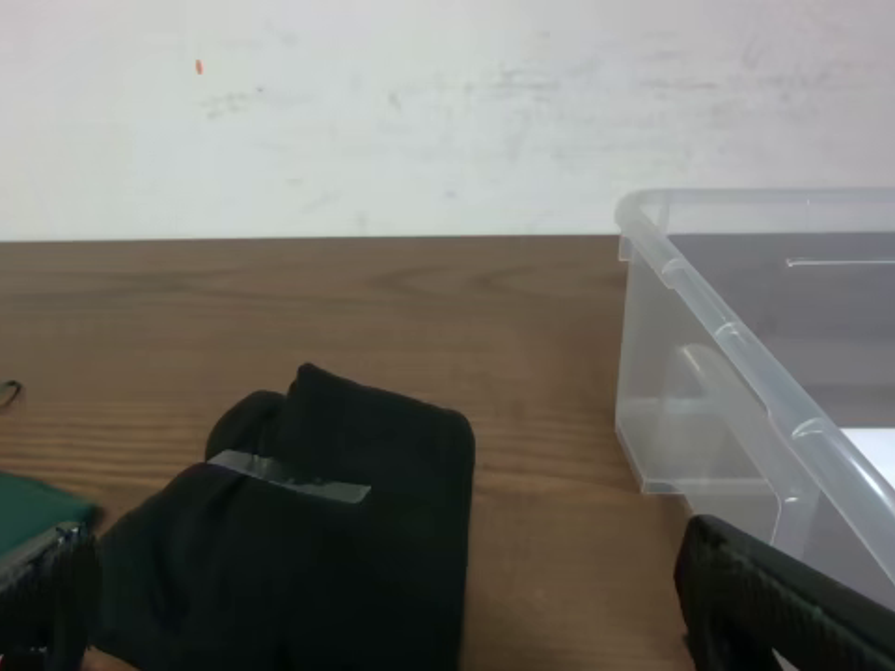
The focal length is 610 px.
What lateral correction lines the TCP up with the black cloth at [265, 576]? 41 millimeters to the left, more or less.
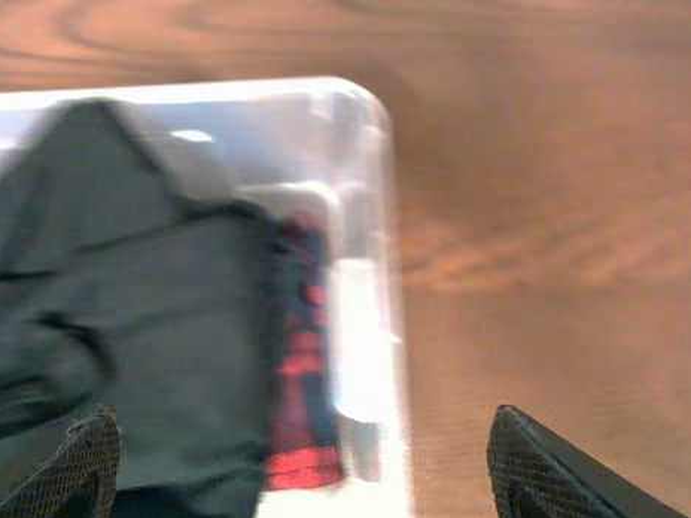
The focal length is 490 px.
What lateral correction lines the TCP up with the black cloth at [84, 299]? 117 millimeters to the left, more or less.
